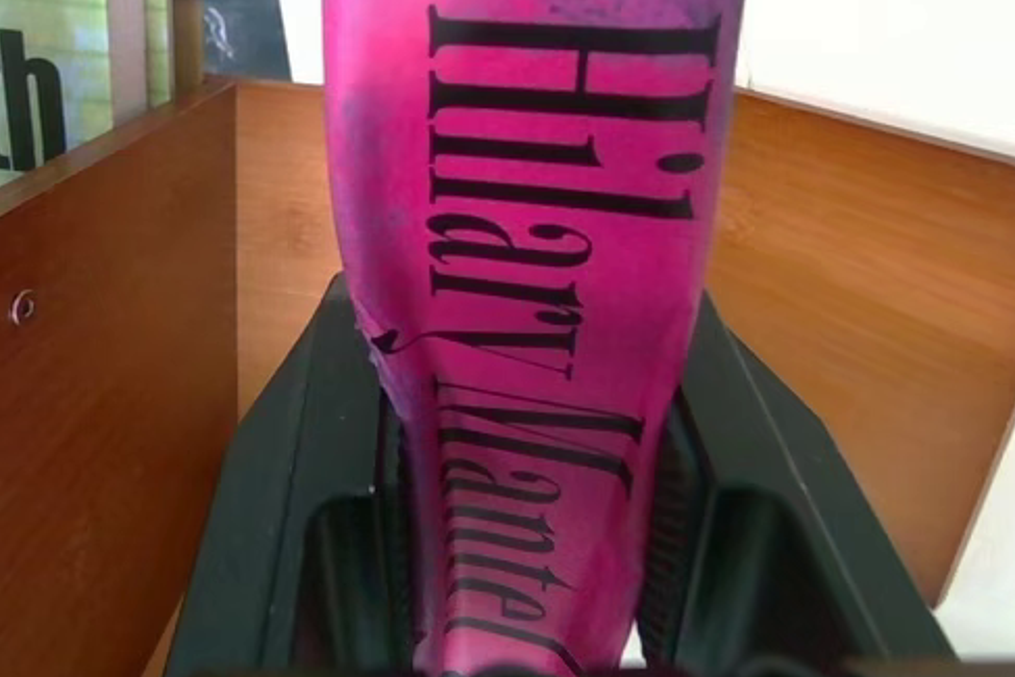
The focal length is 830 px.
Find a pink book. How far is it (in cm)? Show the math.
Position in the image: (549, 238)
Edge pixels: (345, 260), (705, 266)
Size in pixels = sqrt((705 - 345)^2 + (266 - 260)^2) = 360 px
Real size: about 2.7 cm
Distance from the camera = focal length * real size / size in pixels = 830 * 2.7 / 360 = 6.2 cm
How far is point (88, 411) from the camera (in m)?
0.200
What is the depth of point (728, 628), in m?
0.063
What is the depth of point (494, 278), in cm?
6.1
